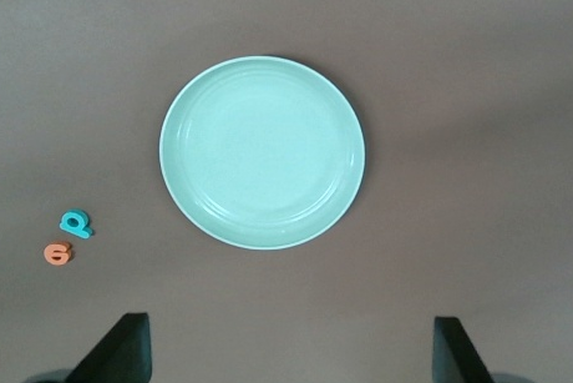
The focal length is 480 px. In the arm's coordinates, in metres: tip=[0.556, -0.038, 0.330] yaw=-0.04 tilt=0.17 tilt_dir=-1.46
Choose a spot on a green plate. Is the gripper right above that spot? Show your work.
Green plate: at (262, 152)
Going straight down, the gripper lands at: (305, 120)
Error right in the picture ≈ -0.044 m
Error up in the picture ≈ -0.033 m
Picture right, in the arm's axes = (cos(yaw), sin(yaw)) = (cos(-0.04), sin(-0.04)) = (0.999, -0.040)
Picture up, in the arm's axes = (-sin(yaw), cos(yaw)) = (0.040, 0.999)
Move = error right × picture right + error up × picture up = -0.044 × (0.999, -0.040) + (-0.033) × (0.040, 0.999) = (-0.045, -0.031) m
Goal = tip + move = (0.556, -0.038) + (-0.045, -0.031) = (0.511, -0.069) m
Length of the move = √((-0.045)² + (-0.031)²) = 0.055 m
Lined up (within 0.02 m)? 0.055 ≥ 0.02, so no
